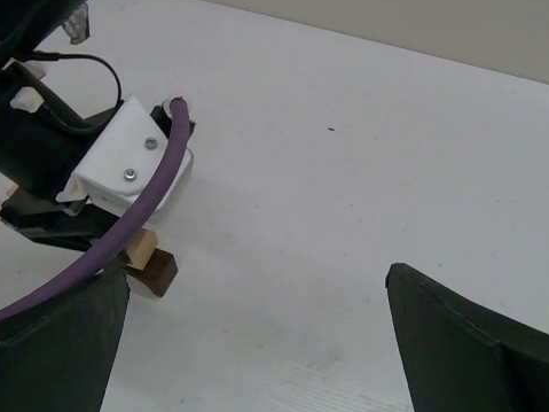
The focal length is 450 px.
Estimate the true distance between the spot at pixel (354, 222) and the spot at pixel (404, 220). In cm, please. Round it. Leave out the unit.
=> 5
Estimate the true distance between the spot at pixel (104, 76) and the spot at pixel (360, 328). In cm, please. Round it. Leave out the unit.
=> 44
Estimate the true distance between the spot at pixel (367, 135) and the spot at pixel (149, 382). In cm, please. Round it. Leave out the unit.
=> 34
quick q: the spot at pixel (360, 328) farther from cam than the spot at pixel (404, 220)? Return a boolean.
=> False
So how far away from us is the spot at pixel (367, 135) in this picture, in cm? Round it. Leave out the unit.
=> 51
